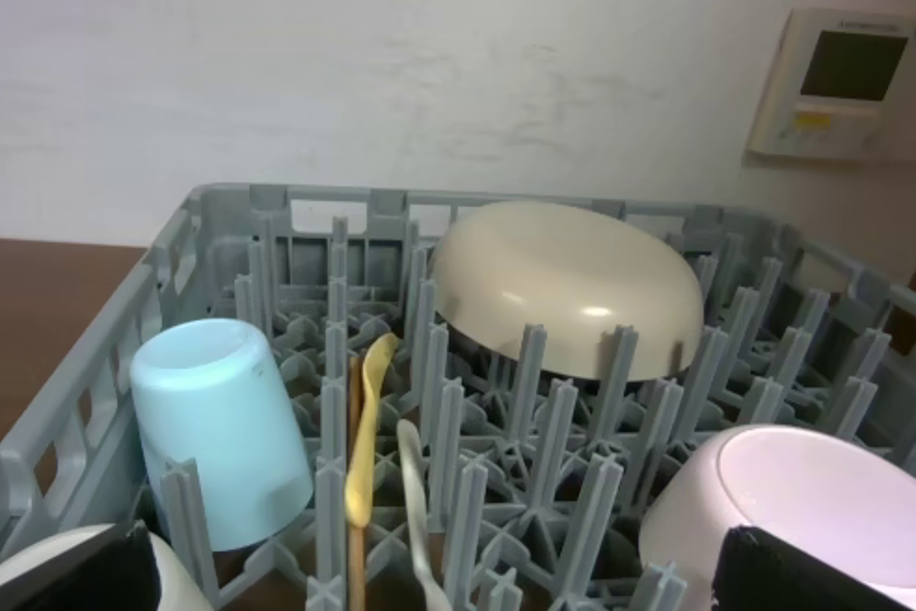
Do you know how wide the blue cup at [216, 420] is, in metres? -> ~0.062 m
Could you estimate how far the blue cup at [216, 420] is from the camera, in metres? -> ~0.240 m
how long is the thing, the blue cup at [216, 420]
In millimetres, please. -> ~99 mm
